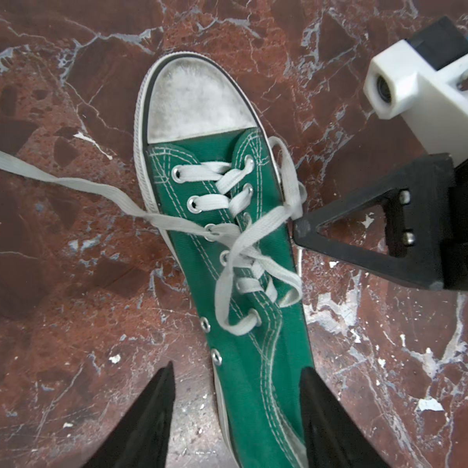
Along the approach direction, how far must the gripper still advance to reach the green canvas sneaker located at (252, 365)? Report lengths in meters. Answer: Around 0.035 meters.
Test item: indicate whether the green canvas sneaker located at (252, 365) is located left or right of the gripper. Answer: Right.
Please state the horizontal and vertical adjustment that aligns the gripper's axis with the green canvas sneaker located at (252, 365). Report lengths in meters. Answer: 0.010 meters to the right; 0.035 meters down.
